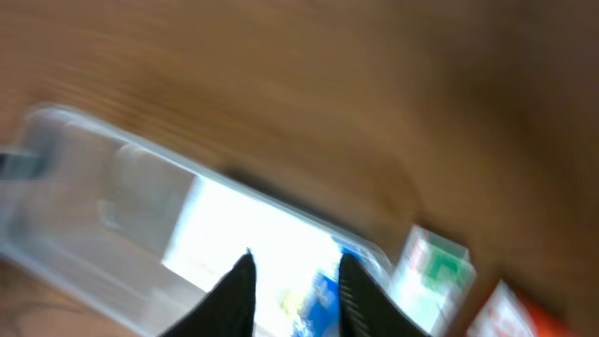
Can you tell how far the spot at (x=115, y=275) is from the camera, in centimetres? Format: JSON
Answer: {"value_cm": 33.9}
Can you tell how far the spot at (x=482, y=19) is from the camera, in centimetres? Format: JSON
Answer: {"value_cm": 29.1}
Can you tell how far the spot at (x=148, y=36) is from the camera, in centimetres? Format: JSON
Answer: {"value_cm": 34.7}
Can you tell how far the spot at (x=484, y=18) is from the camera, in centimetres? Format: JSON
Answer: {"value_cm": 29.1}
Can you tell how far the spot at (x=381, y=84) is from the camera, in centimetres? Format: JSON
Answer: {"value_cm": 30.3}
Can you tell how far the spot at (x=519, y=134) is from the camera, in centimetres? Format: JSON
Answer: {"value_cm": 28.1}
